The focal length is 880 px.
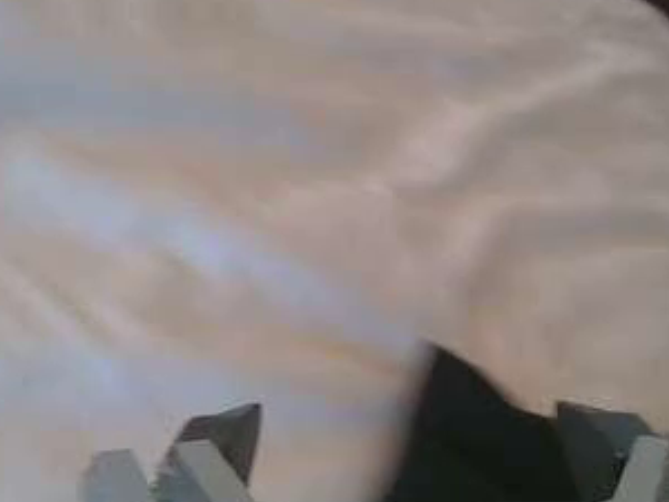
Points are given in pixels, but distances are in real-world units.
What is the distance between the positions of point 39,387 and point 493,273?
0.865 ft

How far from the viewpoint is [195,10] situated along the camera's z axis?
15.66 inches

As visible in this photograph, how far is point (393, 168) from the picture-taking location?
0.457m

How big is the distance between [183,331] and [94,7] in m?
0.135

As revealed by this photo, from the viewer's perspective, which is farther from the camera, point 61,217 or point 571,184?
point 571,184

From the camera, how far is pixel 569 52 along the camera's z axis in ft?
2.856

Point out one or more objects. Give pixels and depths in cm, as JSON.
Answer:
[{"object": "shirt", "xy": [462, 429], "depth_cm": 34.9}]

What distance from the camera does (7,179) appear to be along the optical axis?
279 millimetres

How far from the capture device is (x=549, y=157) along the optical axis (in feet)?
2.035

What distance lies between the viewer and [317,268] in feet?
1.163

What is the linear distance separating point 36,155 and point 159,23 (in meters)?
0.104

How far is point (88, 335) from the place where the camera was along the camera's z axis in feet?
0.877

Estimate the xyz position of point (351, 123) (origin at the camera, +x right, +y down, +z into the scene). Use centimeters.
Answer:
(0.9, -6.6, 45.7)

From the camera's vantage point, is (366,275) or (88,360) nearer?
(88,360)

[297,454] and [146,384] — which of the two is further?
[297,454]

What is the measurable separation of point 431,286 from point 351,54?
0.171 meters

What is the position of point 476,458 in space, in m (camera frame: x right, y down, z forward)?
(0.055, 0.081, 0.343)

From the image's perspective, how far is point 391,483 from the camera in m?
0.313
